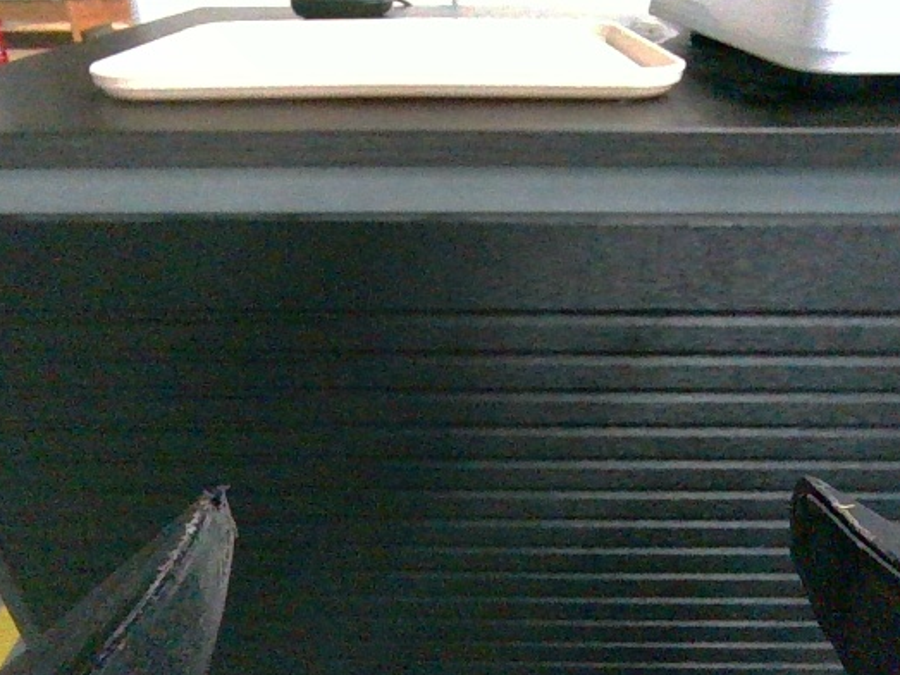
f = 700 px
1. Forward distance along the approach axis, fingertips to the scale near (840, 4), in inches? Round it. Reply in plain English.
In the pointing direction, the distance still to close between the jaws and the scale near (840, 4) is 10 in.
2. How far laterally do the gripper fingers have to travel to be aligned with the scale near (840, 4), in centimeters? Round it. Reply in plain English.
The left-right offset of the scale near (840, 4) with respect to the end effector is 16 cm right.
